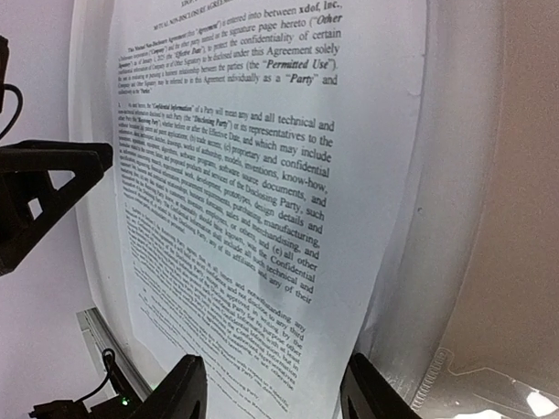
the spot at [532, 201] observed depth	5.2 centimetres
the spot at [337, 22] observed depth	7.5 centimetres
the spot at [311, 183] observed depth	9.4 centimetres
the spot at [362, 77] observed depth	7.4 centimetres
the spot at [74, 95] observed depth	30.3 centimetres
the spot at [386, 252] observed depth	8.0 centimetres
